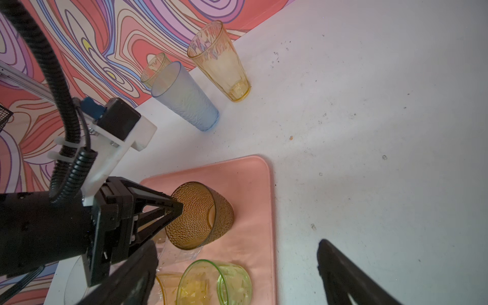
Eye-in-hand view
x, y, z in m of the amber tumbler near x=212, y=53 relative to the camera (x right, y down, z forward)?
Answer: (-0.037, -0.161, 0.298)
